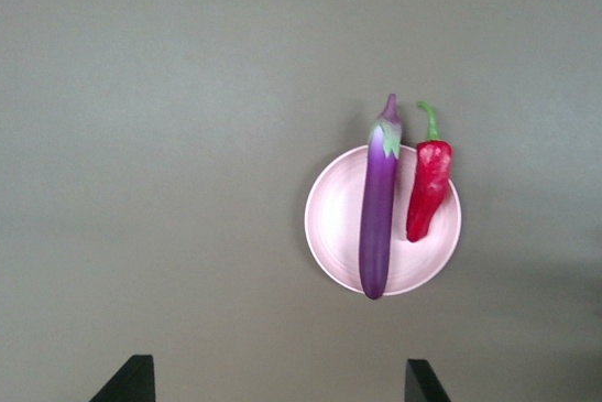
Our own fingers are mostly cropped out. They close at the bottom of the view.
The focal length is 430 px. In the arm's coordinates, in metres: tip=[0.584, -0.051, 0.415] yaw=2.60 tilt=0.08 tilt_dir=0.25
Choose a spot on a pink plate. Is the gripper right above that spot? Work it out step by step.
Pink plate: pixel (331, 217)
Going straight down, the gripper lands at: (317, 224)
Error right in the image: about 0.019 m
Error up in the image: about 0.008 m
Image right, in the arm's axes = (cos(yaw), sin(yaw)) = (cos(2.60), sin(2.60)) = (-0.857, 0.516)
Image up, in the arm's axes = (-sin(yaw), cos(yaw)) = (-0.516, -0.857)
Move = error right * image right + error up * image up = 0.019 * (-0.857, 0.516) + 0.008 * (-0.516, -0.857) = (-0.020, 0.003) m
New position = tip + move = (0.584, -0.051) + (-0.020, 0.003) = (0.564, -0.048) m
Length of the move = sqrt((-0.020)^2 + 0.003^2) = 0.02022 m
Lined up (within 0.02 m)? 0.02022 >= 0.02, so no
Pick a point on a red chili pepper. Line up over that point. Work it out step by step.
Red chili pepper: pixel (434, 153)
Going straight down, the gripper lands at: (317, 224)
Error right in the image: about 0.138 m
Error up in the image: about 0.088 m
Image right, in the arm's axes = (cos(yaw), sin(yaw)) = (cos(2.60), sin(2.60)) = (-0.857, 0.516)
Image up, in the arm's axes = (-sin(yaw), cos(yaw)) = (-0.516, -0.857)
Move = error right * image right + error up * image up = 0.138 * (-0.857, 0.516) + 0.088 * (-0.516, -0.857) = (-0.164, -0.004) m
New position = tip + move = (0.584, -0.051) + (-0.164, -0.004) = (0.420, -0.055) m
Length of the move = sqrt((-0.164)^2 + (-0.004)^2) = 0.164 m
Lined up already (within 0.02 m)? 0.164 >= 0.02, so no
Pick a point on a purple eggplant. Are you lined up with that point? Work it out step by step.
Purple eggplant: pixel (385, 134)
Going straight down, the gripper lands at: (317, 224)
Error right in the image: about 0.082 m
Error up in the image: about 0.110 m
Image right, in the arm's axes = (cos(yaw), sin(yaw)) = (cos(2.60), sin(2.60)) = (-0.857, 0.516)
Image up, in the arm's axes = (-sin(yaw), cos(yaw)) = (-0.516, -0.857)
Move = error right * image right + error up * image up = 0.082 * (-0.857, 0.516) + 0.110 * (-0.516, -0.857) = (-0.127, -0.052) m
New position = tip + move = (0.584, -0.051) + (-0.127, -0.052) = (0.457, -0.103) m
Length of the move = sqrt((-0.127)^2 + (-0.052)^2) = 0.137 m
Lined up (within 0.02 m)? 0.137 >= 0.02, so no
